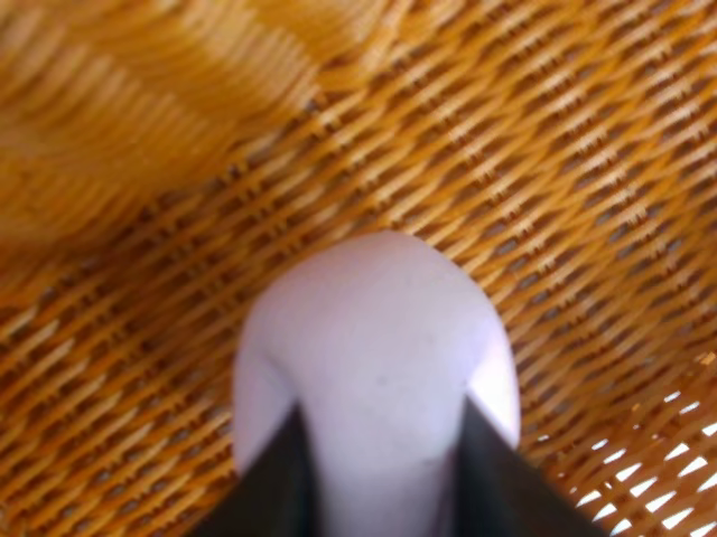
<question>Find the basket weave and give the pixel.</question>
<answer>(559, 168)</answer>
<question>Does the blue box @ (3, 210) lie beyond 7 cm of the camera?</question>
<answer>not in this picture</answer>
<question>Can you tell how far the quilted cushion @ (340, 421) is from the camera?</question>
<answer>quilted cushion not found</answer>
